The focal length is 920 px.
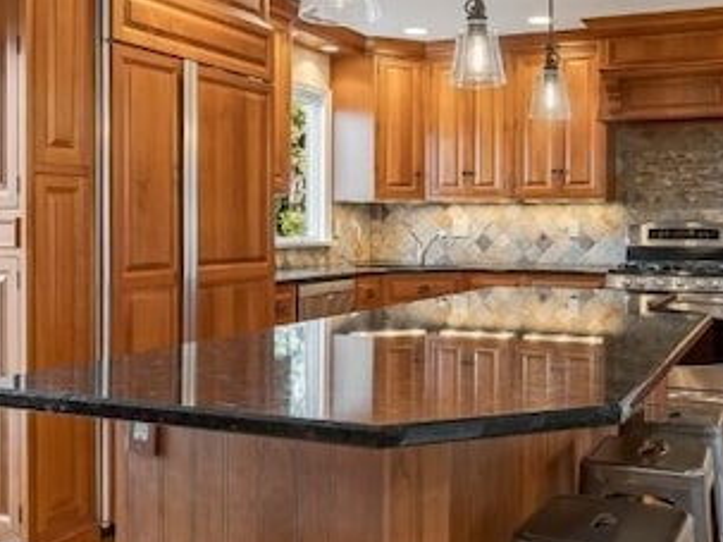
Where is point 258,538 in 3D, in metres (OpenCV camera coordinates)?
(-0.18, 0.49, 1.73)

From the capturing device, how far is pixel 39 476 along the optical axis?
10.4 feet

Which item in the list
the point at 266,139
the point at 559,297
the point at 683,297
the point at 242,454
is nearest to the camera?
the point at 242,454

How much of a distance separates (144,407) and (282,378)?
0.95 ft

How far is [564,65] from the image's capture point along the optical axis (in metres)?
5.73

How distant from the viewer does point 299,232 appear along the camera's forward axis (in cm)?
611

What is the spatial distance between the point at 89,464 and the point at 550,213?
3.79 metres

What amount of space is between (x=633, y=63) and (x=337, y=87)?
2.02 metres

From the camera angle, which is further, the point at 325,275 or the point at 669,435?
the point at 325,275

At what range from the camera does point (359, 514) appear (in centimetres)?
162

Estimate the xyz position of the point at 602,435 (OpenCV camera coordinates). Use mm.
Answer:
(711, 483, 2667)

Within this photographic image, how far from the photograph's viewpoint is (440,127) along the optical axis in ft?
20.3

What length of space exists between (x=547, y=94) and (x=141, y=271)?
1.62 m

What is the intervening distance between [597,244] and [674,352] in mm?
4219

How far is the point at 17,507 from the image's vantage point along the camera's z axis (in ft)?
10.3

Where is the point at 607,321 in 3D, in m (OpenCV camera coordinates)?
(0.69, 0.14, 2.52)

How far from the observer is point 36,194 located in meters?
3.10

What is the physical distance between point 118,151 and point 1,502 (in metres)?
1.23

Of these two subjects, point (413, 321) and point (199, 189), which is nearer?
point (413, 321)

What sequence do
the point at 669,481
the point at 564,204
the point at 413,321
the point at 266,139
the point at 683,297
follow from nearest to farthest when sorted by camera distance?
the point at 669,481 < the point at 413,321 < the point at 266,139 < the point at 683,297 < the point at 564,204

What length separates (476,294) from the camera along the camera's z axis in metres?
3.41

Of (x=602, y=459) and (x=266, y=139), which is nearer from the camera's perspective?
(x=602, y=459)

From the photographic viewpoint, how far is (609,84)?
551 centimetres
